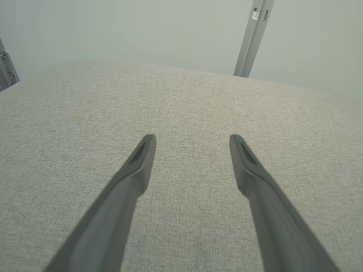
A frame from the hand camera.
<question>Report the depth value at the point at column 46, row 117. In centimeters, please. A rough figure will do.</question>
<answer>roughly 25 cm</answer>
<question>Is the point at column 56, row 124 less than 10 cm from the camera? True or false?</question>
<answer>false</answer>
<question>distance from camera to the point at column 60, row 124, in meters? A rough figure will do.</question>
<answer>roughly 0.25 m</answer>
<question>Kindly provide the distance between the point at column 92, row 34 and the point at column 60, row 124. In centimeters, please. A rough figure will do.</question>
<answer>roughly 60 cm</answer>
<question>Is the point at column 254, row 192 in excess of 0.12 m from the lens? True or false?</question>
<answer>false</answer>
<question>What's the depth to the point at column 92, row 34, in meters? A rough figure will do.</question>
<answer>roughly 0.68 m</answer>
